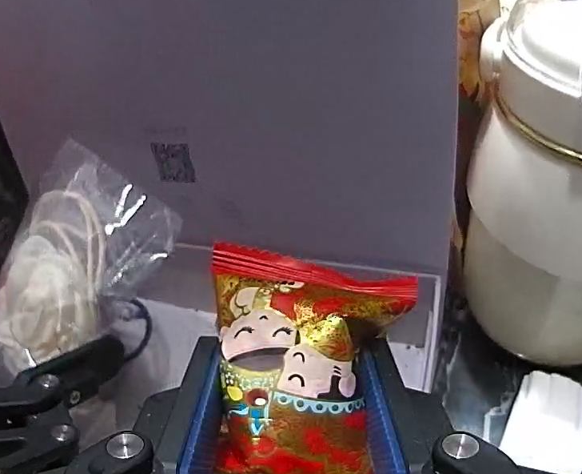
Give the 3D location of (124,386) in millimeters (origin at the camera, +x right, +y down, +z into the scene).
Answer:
(-86, 78, 237)

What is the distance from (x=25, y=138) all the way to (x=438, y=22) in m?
0.20

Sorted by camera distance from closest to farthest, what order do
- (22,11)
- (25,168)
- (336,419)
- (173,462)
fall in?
(173,462) → (336,419) → (22,11) → (25,168)

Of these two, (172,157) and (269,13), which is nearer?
(269,13)

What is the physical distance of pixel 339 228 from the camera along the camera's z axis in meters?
0.19

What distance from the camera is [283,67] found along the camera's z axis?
0.15 meters

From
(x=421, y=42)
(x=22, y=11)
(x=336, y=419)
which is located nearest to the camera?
(x=336, y=419)

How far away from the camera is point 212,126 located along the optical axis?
0.18m

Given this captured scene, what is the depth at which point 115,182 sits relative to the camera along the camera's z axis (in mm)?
181

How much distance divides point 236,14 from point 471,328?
0.18 meters

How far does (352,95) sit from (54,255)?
12.3 cm

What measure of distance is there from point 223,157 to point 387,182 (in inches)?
2.48

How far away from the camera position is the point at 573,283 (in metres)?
0.15

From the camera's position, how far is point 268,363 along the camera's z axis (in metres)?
0.10

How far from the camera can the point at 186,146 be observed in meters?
0.19

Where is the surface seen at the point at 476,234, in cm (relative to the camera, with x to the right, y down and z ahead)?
(7.4, 0.0, 18.8)

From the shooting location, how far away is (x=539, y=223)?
0.15 meters

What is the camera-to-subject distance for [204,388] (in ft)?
0.31

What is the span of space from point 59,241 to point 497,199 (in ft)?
0.54

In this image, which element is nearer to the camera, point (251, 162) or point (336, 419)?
point (336, 419)

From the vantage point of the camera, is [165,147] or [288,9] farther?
[165,147]

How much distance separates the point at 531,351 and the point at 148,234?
0.543 ft

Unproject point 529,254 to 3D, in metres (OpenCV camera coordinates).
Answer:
(0.085, 0.007, 0.161)
